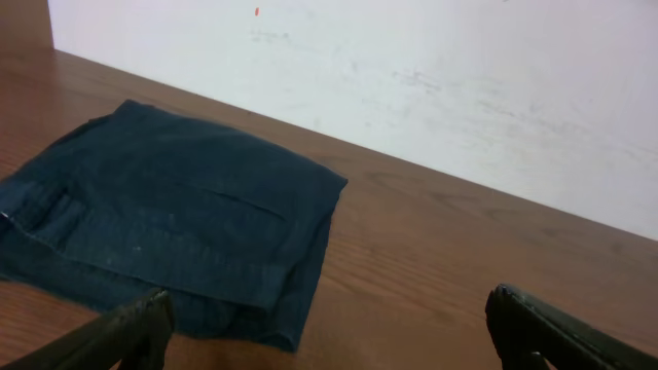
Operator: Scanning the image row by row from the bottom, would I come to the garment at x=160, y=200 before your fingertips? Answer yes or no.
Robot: no
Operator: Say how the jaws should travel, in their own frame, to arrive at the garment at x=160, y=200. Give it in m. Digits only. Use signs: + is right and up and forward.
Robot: -0.143, -0.063, 0.175
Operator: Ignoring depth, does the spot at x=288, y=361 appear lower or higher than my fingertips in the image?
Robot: lower
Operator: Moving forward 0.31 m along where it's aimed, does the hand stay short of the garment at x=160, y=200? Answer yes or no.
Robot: no
